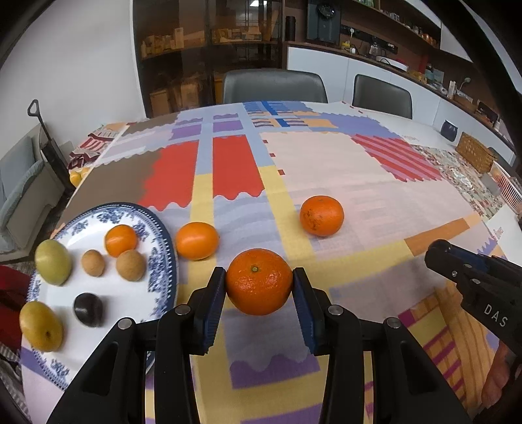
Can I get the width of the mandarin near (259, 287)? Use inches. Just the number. 1.4
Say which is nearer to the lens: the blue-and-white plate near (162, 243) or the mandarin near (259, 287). mandarin
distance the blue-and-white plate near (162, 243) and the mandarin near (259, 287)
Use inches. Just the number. 4.3
